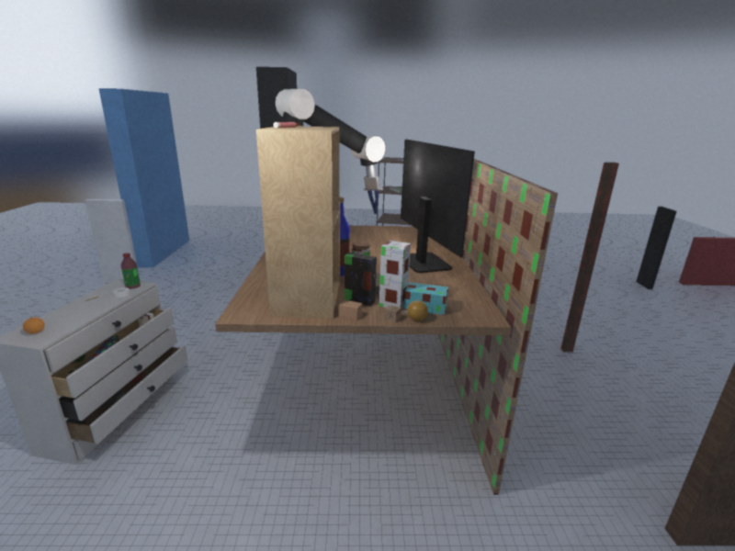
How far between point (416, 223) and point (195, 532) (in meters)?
1.399

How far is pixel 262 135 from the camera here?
42.13 inches

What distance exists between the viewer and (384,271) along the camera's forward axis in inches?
51.34

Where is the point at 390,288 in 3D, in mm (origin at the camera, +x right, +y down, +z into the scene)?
(75, 43, 1315)

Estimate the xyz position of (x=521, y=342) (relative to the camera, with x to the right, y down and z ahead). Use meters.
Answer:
(0.475, 0.206, 1.262)

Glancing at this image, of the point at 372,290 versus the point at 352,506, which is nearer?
the point at 372,290

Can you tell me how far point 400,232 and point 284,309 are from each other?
3.554 ft

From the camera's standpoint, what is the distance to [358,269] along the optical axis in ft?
4.344

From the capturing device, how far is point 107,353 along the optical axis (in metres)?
1.588

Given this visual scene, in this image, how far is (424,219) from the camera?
1.655 m

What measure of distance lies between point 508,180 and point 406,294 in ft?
1.732

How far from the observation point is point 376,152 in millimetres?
1810

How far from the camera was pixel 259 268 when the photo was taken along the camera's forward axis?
1.654 m

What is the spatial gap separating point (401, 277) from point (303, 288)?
0.305m

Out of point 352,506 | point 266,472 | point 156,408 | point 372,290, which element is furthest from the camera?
point 156,408

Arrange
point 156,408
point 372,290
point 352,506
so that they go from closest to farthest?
point 372,290 < point 352,506 < point 156,408

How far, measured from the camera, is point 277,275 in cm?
121.7

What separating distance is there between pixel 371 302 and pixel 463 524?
2.676 feet

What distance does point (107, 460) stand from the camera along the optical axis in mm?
1597

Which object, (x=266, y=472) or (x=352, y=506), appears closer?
(x=352, y=506)

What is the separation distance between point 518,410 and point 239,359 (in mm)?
1470

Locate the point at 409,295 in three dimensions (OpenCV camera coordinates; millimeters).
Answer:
(135, 64, 1318)

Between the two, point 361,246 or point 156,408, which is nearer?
point 361,246
